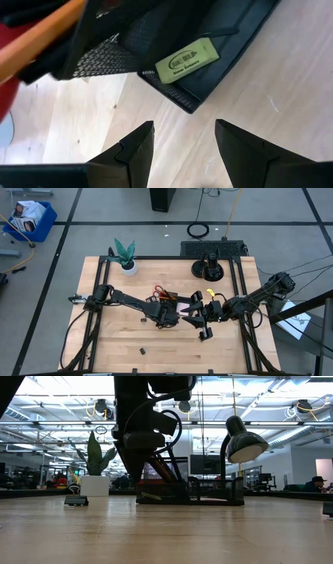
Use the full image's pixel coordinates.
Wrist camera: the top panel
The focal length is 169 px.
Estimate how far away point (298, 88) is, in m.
0.122
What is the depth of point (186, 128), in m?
0.161
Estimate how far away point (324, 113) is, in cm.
11.8
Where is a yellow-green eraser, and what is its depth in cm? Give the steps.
Pixel: (187, 60)
Edge pixels: (158, 74), (213, 46)
Size in pixels = sqrt((213 - 158)^2 + (74 - 46)^2) = 62 px
True size ≈ 5.1 cm
Distance from the camera = focal length * true size / size in pixels = 169 * 5.1 / 62 = 13.9 cm
